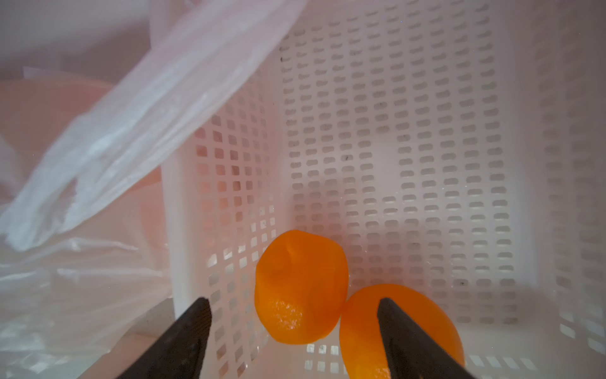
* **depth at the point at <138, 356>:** 9.0 inches
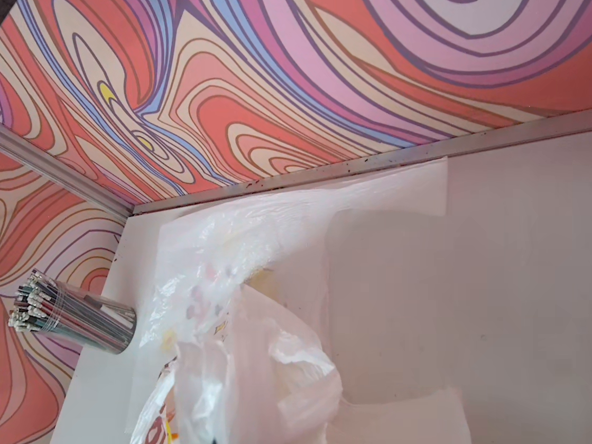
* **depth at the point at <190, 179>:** 26.0 inches
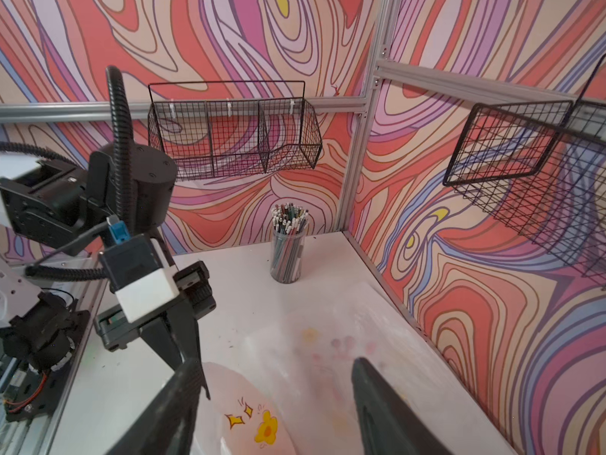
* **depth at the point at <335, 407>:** 18.3 inches
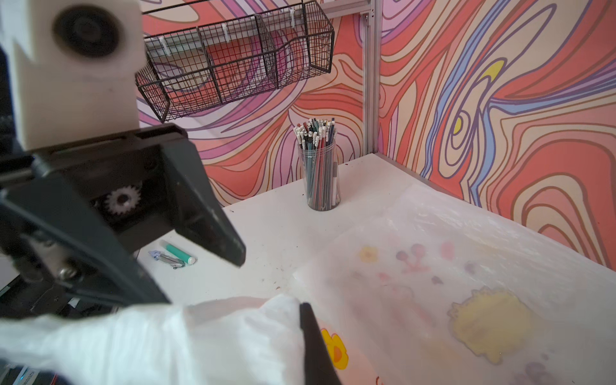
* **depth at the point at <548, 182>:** 13.7 inches
